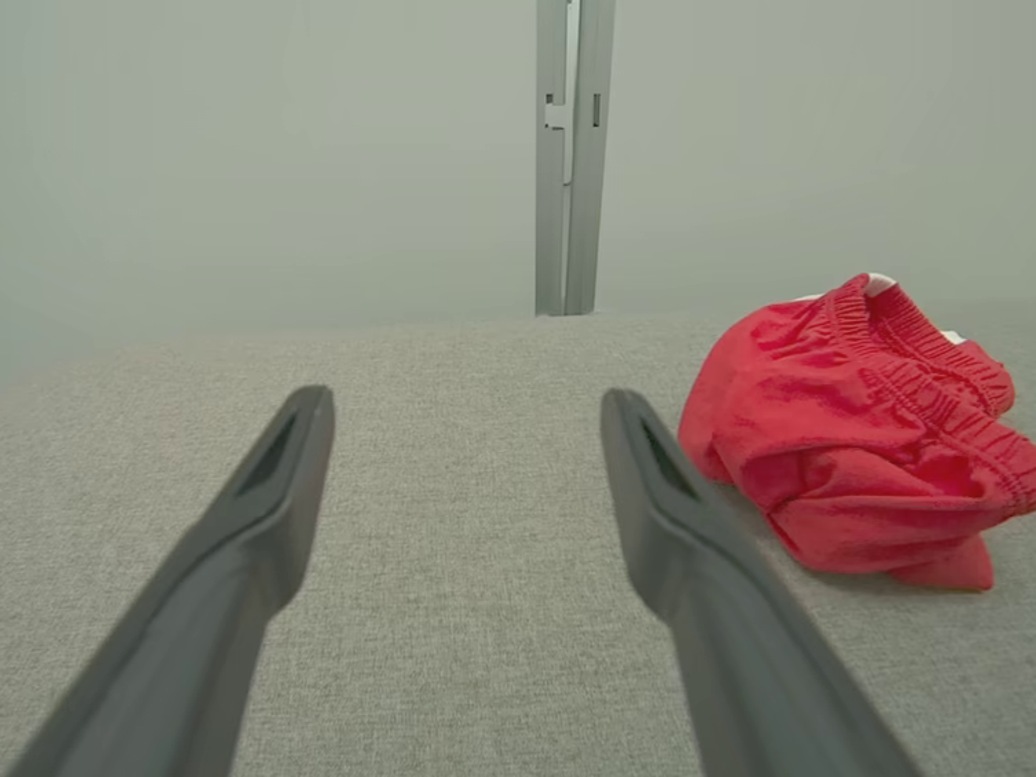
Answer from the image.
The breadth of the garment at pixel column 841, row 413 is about 13cm.
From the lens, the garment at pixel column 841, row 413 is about 27cm away.
